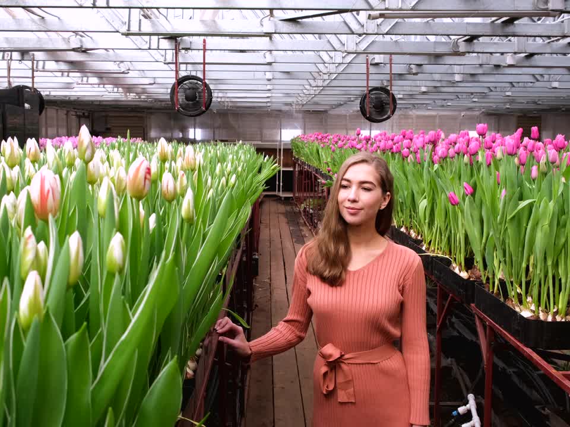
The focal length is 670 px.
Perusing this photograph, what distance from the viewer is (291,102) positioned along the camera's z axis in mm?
19411

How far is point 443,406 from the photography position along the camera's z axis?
297cm

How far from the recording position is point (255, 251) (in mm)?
5310

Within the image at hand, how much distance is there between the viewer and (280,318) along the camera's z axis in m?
4.64

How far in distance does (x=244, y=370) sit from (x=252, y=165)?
1.32m

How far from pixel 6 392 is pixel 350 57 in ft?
34.3

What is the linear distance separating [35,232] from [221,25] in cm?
669

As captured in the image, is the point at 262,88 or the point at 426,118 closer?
the point at 262,88

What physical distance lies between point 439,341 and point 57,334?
6.85 feet

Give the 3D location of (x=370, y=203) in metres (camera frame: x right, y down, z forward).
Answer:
(0.21, -0.03, 1.64)

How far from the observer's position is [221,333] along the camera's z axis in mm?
1376

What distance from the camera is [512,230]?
6.08 ft

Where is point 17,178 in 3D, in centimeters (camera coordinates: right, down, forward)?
(-48, -6, 120)

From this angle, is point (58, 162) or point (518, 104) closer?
point (58, 162)

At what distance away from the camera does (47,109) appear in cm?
2076

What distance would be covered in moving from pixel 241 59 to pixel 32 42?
3.11 m

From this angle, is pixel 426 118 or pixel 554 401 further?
pixel 426 118

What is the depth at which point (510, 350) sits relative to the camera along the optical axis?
235 centimetres

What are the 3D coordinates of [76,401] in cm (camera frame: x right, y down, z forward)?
(-14, 13, 47)

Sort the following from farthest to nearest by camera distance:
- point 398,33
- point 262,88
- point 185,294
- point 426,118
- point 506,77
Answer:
point 426,118, point 262,88, point 506,77, point 398,33, point 185,294

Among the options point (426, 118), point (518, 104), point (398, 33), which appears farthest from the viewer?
point (426, 118)

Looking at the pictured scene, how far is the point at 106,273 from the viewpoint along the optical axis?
607mm

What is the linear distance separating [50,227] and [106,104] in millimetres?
20750
